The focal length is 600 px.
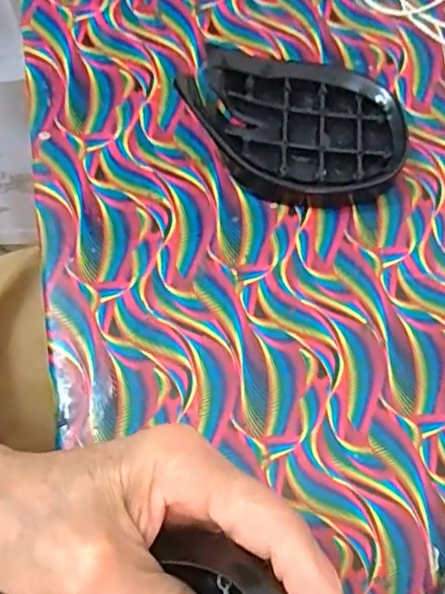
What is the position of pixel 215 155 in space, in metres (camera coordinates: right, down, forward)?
(-0.004, -0.084, 0.384)

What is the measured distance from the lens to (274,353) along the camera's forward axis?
327 mm

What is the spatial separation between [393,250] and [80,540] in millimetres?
251

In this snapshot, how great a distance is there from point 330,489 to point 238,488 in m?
0.131

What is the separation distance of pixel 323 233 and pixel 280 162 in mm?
50

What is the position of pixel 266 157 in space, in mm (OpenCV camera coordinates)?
(26, -80, 369)

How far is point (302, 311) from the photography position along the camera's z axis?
0.338m

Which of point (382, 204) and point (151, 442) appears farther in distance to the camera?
point (382, 204)

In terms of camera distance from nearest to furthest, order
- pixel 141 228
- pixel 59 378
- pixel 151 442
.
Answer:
pixel 151 442, pixel 59 378, pixel 141 228

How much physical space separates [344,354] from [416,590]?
126 mm

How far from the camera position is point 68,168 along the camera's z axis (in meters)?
0.379

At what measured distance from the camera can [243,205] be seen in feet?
1.205

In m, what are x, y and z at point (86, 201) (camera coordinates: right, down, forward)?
(-0.081, -0.054, 0.368)

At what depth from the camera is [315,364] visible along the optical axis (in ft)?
1.064

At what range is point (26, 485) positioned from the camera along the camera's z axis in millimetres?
186

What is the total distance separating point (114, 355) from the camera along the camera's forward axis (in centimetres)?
32.6

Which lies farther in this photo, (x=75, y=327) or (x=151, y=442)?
(x=75, y=327)

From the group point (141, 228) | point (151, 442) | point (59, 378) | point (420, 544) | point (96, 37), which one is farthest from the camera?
point (96, 37)

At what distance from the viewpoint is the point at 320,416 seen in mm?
312

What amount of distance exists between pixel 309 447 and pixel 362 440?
29mm

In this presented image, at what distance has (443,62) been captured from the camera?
412mm

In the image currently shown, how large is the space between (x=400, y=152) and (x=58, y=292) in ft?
0.707

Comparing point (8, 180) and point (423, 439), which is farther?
point (8, 180)
